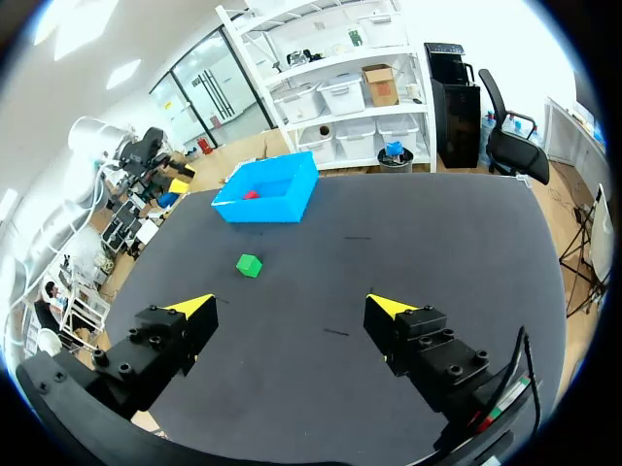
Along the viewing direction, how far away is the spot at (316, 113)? 128.2 cm
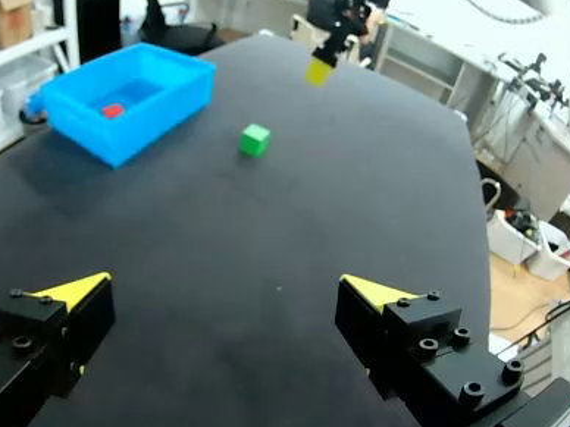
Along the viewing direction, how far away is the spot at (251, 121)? 48.8 cm
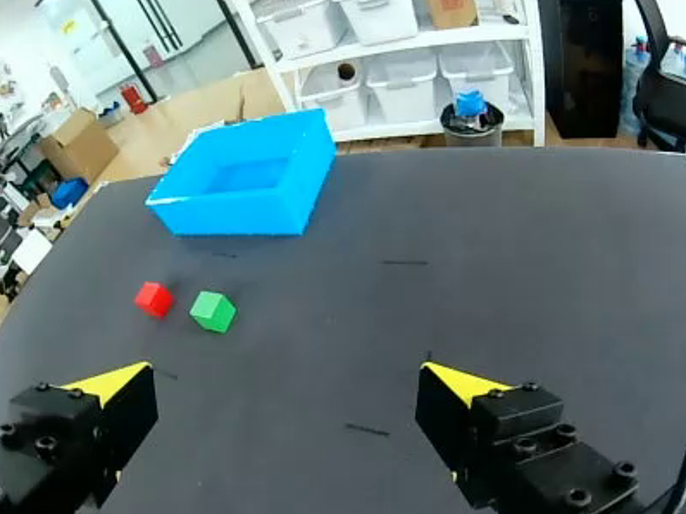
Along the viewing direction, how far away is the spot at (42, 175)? 301.1 cm
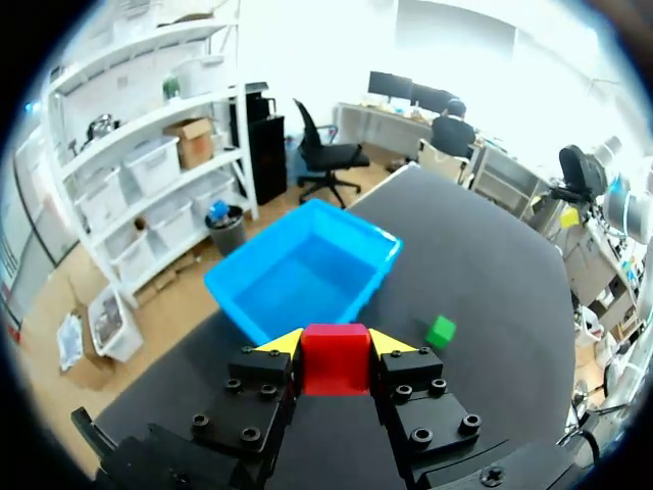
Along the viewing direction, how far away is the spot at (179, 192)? 109.3 cm
